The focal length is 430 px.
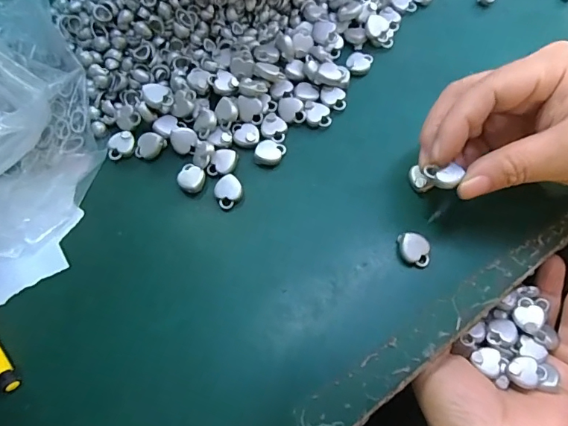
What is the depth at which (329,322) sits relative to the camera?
237 millimetres

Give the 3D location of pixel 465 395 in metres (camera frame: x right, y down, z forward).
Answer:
(0.096, 0.096, 0.229)

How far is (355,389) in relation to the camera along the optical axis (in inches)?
8.79

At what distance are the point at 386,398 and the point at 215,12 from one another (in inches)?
10.76

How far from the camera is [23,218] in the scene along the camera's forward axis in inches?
10.13

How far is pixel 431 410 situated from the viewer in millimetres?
237

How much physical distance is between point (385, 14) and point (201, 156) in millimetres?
173

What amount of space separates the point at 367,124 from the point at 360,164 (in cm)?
3.1

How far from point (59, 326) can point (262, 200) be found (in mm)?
132

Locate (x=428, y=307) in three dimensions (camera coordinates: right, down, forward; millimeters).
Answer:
(80, 52, 239)

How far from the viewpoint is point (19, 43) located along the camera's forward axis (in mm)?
310

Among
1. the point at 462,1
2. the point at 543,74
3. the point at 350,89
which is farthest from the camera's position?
the point at 462,1

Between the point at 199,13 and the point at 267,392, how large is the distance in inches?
10.02

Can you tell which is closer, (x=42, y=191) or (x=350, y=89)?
(x=42, y=191)

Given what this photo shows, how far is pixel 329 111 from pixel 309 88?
2.2 centimetres

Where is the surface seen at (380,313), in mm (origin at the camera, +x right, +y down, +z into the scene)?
(53, 56, 239)

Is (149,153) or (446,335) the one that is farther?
(149,153)

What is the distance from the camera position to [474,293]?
241mm

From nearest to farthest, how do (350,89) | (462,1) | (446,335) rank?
(446,335) → (350,89) → (462,1)

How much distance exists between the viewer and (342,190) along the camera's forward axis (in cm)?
26.8

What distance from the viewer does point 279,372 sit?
0.743 ft

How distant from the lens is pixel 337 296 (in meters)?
0.244

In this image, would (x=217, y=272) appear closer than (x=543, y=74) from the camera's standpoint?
No
